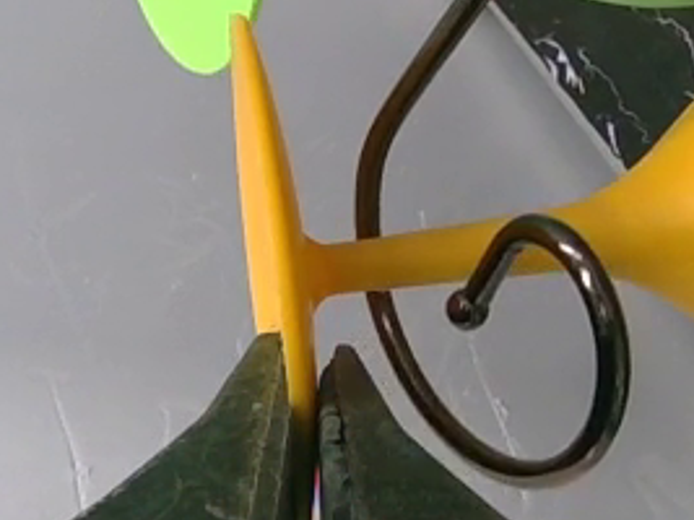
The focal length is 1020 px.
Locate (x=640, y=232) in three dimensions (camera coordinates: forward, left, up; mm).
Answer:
(157, -45, 4)

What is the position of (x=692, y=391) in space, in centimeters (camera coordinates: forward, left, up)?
(52.3, -17.5, -6.6)

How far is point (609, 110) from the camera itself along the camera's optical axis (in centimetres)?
56.0

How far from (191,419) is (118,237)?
0.318 ft

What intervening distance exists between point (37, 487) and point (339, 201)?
213 millimetres

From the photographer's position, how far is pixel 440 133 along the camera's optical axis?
58.1cm

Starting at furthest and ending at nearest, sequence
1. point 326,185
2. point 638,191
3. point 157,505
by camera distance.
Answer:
1. point 326,185
2. point 638,191
3. point 157,505

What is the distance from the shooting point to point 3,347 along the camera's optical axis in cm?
41.7

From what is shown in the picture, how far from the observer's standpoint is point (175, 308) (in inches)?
17.92

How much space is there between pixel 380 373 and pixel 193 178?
0.14m

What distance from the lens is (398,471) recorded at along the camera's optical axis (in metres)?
0.10

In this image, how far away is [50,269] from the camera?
0.45 m

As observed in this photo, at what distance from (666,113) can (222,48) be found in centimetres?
39.4

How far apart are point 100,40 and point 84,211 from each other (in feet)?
0.39

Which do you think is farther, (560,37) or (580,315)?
(560,37)

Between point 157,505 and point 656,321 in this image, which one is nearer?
point 157,505

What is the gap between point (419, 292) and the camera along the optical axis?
504 millimetres

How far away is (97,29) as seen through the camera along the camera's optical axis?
1.792ft

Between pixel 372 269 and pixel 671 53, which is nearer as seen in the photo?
pixel 372 269

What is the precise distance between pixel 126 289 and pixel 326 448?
363mm

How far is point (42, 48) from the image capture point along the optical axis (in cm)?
52.5

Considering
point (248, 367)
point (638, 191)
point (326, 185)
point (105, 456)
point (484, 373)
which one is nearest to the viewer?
point (248, 367)

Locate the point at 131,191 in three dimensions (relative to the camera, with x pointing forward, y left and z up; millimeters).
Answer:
(487, 104, 33)
